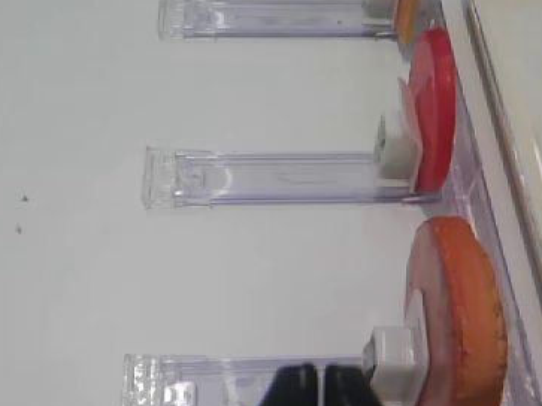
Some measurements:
Quick one: depth of the flat bun near (x=454, y=339)? [metres] About 0.234 metres
what depth is point (x=91, y=108) at
[metres] About 0.425 metres
Find the depth of point (x=224, y=52). [metres] About 0.448 metres
How far do you reckon point (x=224, y=52) is from the flat bun near (x=454, y=339)? [metres] About 0.268 metres
Find the depth of point (x=275, y=155). [metres] About 0.400 metres
Give me the range from the camera to point (x=212, y=41). [metres] About 0.455 metres
